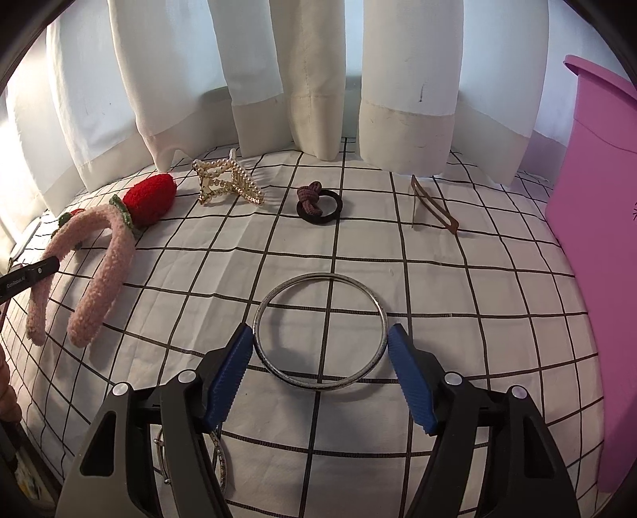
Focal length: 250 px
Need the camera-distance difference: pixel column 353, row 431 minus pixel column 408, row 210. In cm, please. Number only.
-9.0
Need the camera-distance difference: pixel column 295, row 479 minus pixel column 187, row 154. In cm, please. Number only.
-19.1
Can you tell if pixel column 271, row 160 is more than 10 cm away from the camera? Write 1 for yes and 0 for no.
1
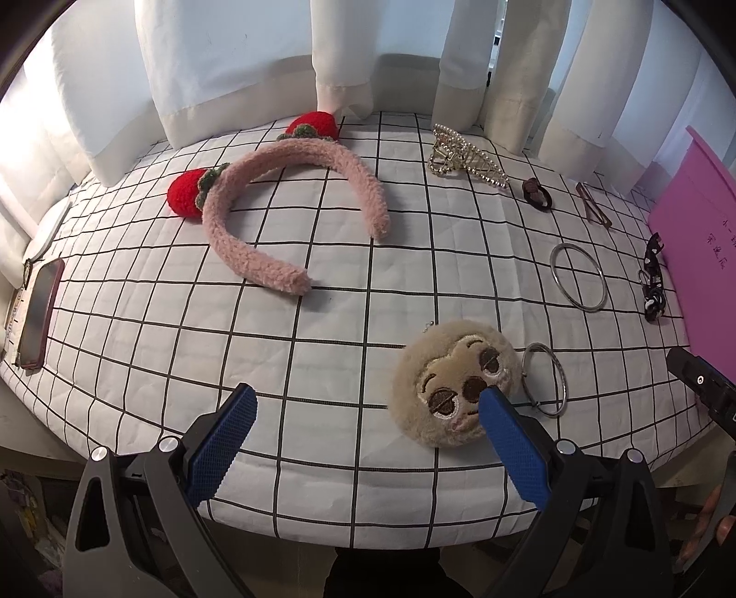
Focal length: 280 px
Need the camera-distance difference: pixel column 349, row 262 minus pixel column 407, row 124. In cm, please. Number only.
-9.0
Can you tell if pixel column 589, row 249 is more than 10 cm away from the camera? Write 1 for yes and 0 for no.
1
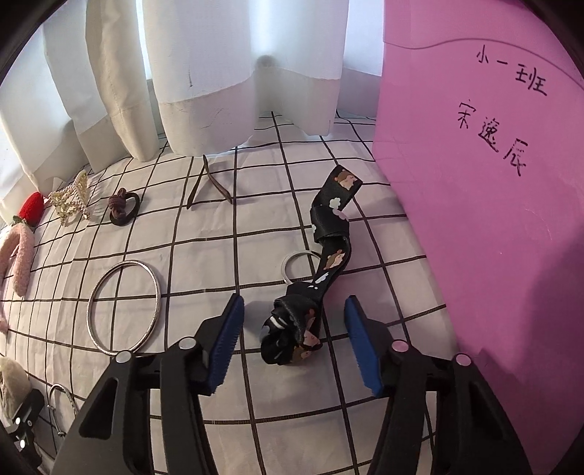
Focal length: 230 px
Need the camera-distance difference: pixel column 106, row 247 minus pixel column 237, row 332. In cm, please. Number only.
4.6
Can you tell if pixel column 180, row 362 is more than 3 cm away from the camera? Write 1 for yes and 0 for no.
1
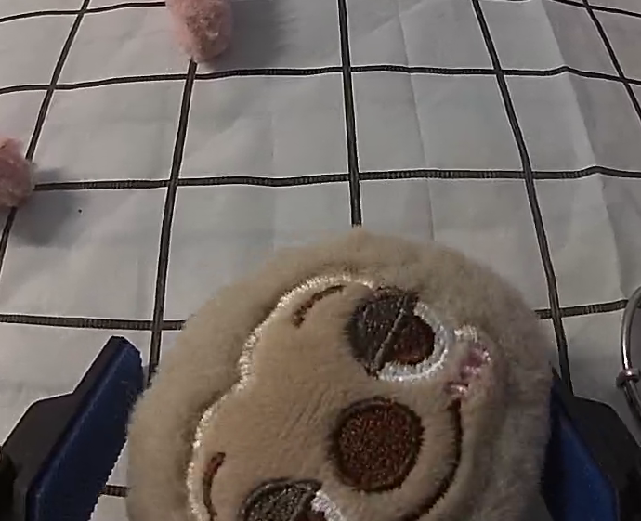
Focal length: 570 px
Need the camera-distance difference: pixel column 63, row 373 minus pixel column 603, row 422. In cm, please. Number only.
3.7
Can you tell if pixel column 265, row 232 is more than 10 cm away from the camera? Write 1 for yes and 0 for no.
1
